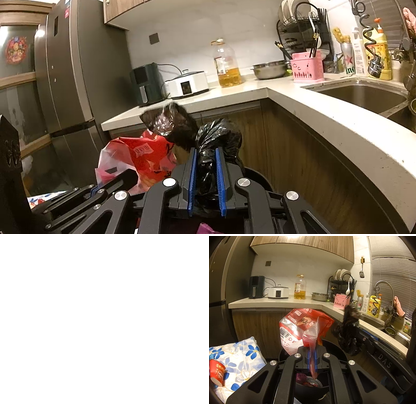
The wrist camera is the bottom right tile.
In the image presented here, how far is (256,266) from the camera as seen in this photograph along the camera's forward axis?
80.0 centimetres

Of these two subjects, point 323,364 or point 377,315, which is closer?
point 323,364

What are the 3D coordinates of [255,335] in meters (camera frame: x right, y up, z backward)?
(-0.588, -0.157, -0.663)

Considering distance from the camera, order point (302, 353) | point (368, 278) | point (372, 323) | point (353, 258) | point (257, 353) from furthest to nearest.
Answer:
point (353, 258)
point (368, 278)
point (372, 323)
point (257, 353)
point (302, 353)

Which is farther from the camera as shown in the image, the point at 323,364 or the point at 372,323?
the point at 372,323

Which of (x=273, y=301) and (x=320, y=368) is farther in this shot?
(x=273, y=301)

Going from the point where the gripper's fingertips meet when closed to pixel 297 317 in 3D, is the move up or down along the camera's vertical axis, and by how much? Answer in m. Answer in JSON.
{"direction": "up", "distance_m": 0.040}

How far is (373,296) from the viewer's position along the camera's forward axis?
25.90 inches

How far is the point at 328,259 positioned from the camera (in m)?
1.02

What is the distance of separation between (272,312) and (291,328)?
62.9 centimetres

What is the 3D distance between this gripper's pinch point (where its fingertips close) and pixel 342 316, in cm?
37.9

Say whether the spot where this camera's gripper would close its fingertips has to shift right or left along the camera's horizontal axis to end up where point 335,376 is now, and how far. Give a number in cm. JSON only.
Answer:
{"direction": "right", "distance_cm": 1.9}

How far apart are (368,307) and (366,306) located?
0.02 m

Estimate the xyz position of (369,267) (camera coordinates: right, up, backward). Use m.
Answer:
(0.742, 0.691, -0.662)

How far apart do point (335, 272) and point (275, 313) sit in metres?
1.00

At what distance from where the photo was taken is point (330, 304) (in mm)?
858

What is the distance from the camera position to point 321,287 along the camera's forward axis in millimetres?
1262

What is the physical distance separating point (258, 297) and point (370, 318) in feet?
4.27

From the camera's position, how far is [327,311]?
2.116 ft

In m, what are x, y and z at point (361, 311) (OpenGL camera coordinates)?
(0.582, 0.106, -0.804)

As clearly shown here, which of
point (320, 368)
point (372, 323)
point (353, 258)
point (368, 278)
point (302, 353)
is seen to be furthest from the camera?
point (353, 258)

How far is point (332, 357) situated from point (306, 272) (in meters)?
1.30

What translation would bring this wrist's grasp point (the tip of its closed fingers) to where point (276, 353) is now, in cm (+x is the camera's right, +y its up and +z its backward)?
(-41.1, -35.5, -68.8)

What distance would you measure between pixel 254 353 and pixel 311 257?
4.667 ft

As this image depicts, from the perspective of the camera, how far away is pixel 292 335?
0.374 ft

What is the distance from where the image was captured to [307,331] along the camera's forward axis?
0.09m

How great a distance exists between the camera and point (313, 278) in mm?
1167
